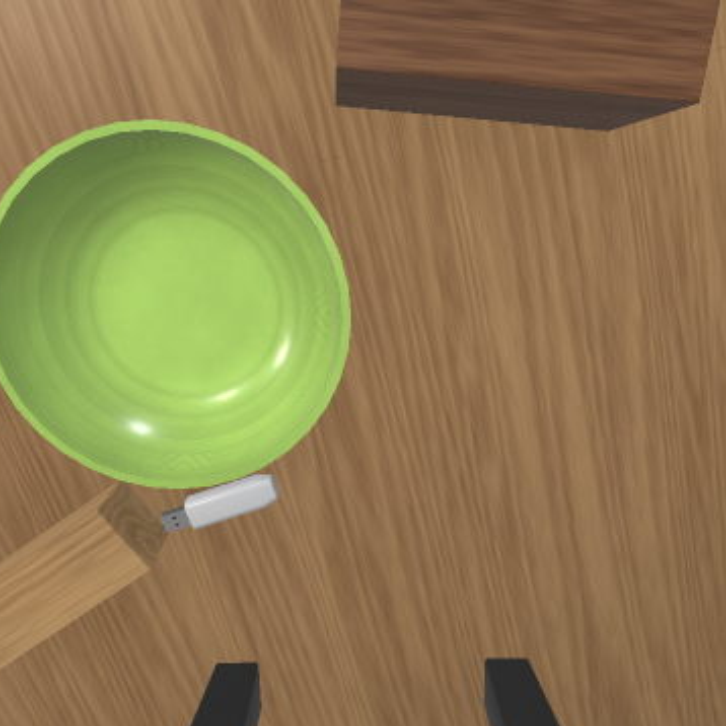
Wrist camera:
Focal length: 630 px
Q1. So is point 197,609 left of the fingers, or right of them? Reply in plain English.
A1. Left for point 197,609.

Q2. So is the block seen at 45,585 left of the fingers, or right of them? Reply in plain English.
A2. Left for the block seen at 45,585.

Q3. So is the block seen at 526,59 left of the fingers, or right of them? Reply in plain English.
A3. Right for the block seen at 526,59.

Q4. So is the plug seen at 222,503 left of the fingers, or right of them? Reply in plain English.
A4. Left for the plug seen at 222,503.

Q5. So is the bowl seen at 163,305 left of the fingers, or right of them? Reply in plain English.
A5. Left for the bowl seen at 163,305.

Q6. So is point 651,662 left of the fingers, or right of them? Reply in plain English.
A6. Right for point 651,662.

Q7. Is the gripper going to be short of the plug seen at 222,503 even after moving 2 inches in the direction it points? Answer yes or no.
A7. Yes

